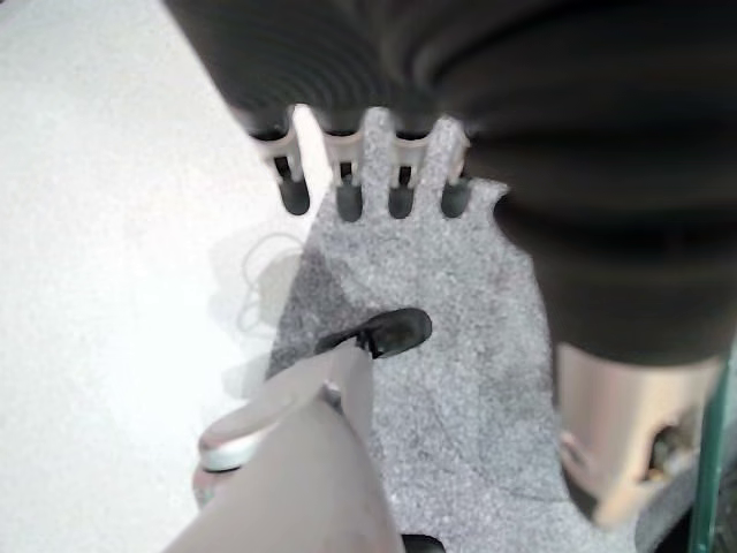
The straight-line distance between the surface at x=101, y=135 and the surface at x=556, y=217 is 0.740 m.
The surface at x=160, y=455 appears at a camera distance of 0.568 m.
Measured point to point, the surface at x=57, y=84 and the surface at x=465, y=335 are 0.781 m apart.
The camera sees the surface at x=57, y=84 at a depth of 0.569 m.
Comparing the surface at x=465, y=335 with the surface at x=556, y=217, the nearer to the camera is the surface at x=556, y=217.
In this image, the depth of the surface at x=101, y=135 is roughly 0.571 m.
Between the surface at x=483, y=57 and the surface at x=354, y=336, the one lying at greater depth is the surface at x=354, y=336.
